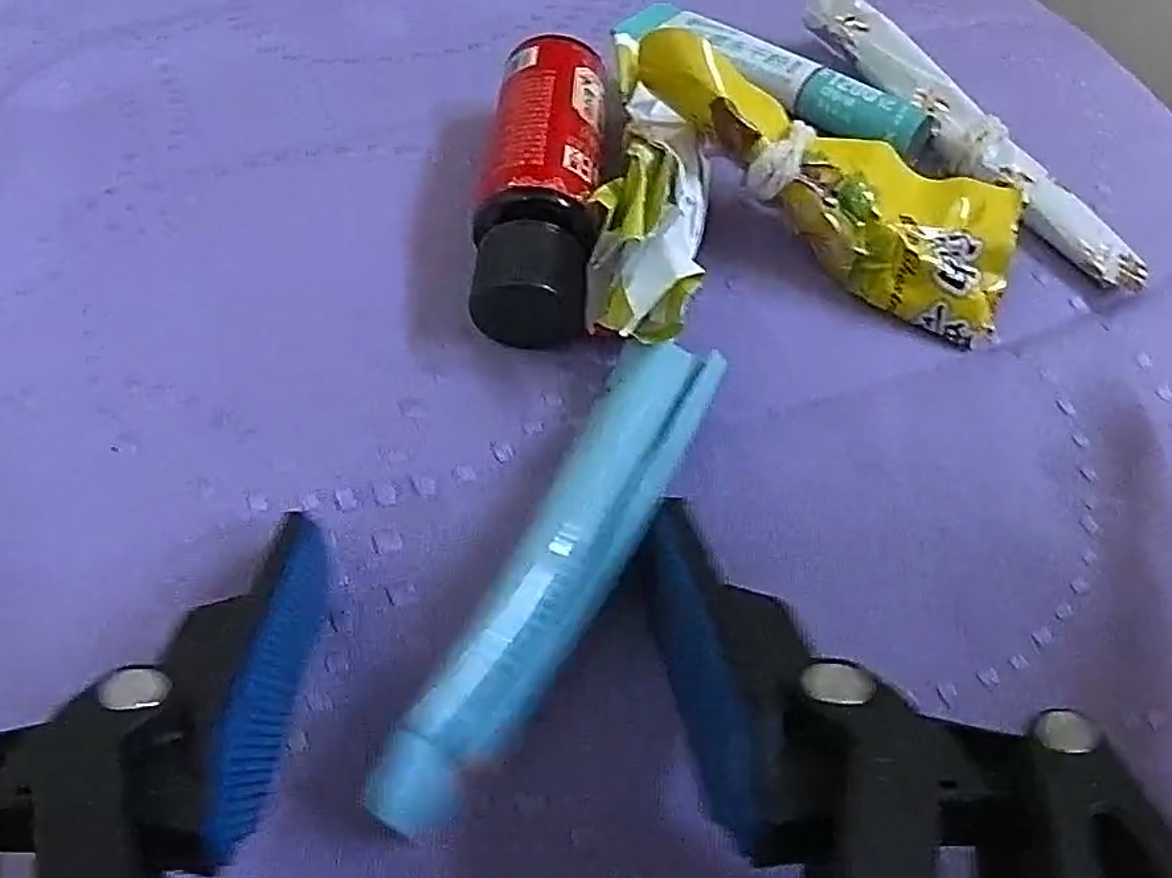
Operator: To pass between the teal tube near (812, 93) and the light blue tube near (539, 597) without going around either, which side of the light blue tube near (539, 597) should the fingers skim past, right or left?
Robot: Right
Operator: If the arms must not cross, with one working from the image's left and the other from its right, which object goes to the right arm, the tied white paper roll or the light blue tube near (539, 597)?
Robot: The tied white paper roll
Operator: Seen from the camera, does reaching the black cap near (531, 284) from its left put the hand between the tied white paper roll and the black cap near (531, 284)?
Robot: No
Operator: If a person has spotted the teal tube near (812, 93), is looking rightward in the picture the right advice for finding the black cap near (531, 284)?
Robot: No
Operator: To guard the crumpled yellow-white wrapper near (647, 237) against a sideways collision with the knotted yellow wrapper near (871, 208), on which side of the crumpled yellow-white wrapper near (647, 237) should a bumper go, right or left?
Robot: Right
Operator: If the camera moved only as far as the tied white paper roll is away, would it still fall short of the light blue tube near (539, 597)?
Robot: No
